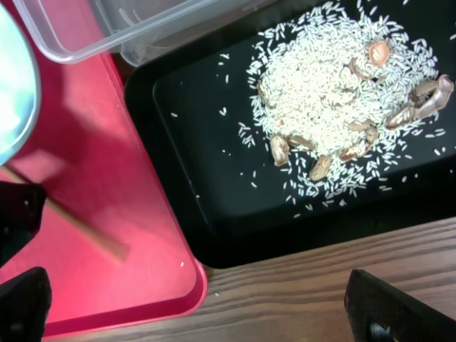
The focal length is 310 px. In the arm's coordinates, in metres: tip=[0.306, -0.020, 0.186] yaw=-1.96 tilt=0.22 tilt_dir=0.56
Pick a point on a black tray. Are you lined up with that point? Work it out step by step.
Black tray: at (241, 228)
Where the gripper would land: (237, 147)
Gap right in the picture: about 0.007 m
Gap up in the picture: about -0.081 m
Picture right, in the arm's axes = (cos(yaw), sin(yaw)) = (cos(-1.96), sin(-1.96)) = (-0.379, -0.925)
Picture up, in the arm's axes = (-sin(yaw), cos(yaw)) = (0.925, -0.379)
Move = gap right * picture right + gap up * picture up = 0.007 * (-0.379, -0.925) + (-0.081) * (0.925, -0.379) = (-0.078, 0.024) m
Goal = tip + move = (0.306, -0.020) + (-0.078, 0.024) = (0.228, 0.004) m
Distance to move = sqrt((-0.078)^2 + 0.024^2) = 0.082 m
Lined up (within 0.02 m)? 0.082 >= 0.02, so no
